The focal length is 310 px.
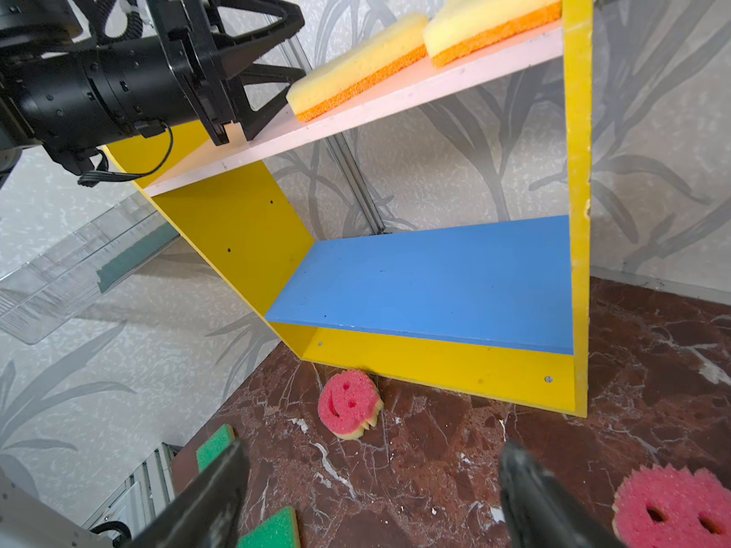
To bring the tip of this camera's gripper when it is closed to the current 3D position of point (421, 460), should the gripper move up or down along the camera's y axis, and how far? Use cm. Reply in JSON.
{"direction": "down", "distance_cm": 19.4}

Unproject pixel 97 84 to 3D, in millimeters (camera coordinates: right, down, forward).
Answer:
(-189, -125, 221)

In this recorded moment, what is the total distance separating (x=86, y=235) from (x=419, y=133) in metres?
0.623

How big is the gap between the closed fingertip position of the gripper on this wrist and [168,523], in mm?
51

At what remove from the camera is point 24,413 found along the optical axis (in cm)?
54.0

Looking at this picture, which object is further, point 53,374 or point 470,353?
point 53,374

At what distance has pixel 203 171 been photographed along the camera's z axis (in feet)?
1.129

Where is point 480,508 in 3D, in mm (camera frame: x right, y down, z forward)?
(139, 264, 367)

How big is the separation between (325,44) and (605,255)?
0.632m

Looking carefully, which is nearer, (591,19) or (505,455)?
(505,455)

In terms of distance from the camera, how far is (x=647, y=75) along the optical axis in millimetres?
341

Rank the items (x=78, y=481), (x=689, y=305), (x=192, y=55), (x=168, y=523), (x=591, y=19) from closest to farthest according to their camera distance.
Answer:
(x=168, y=523), (x=591, y=19), (x=192, y=55), (x=689, y=305), (x=78, y=481)

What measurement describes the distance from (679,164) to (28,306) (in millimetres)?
941

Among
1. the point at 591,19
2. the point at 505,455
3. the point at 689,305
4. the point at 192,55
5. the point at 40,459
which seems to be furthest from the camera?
the point at 40,459

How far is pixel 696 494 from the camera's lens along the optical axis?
0.274 meters

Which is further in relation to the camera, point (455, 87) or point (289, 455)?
point (289, 455)

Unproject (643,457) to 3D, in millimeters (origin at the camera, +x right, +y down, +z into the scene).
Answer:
(306, 189, 334)

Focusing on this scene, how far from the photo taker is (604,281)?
0.488 meters

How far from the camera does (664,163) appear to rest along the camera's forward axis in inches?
15.00

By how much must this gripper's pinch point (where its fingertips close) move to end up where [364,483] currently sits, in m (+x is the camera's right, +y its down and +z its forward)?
(-0.001, 0.233, 0.350)

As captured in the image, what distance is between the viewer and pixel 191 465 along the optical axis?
0.609m

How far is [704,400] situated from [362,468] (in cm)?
42.9

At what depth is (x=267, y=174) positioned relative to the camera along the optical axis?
589mm

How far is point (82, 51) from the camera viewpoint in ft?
0.732

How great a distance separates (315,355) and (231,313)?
9.23 inches

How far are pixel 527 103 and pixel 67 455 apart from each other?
98.4cm

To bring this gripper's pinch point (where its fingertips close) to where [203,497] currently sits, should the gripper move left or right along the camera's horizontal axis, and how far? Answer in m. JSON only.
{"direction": "left", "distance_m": 0.037}
